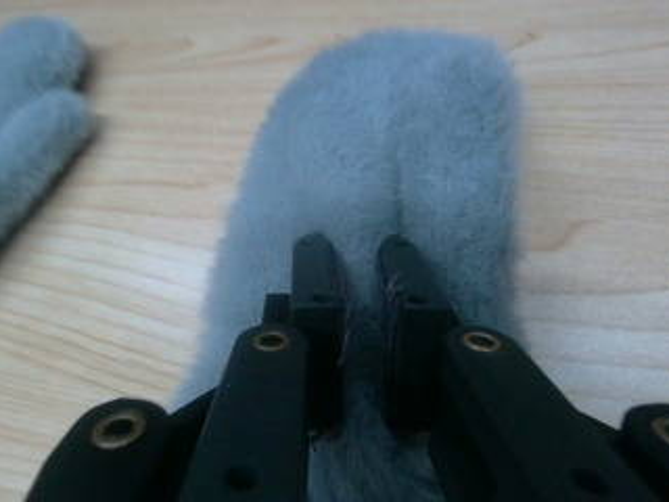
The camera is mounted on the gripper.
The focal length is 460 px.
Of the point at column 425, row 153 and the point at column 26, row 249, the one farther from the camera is the point at column 26, row 249.
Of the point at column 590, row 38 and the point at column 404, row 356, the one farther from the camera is the point at column 590, row 38.
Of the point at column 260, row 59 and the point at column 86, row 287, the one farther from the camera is the point at column 260, row 59.
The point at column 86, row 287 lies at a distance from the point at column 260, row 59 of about thirteen centimetres.
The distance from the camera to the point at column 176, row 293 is fifteen centimetres.
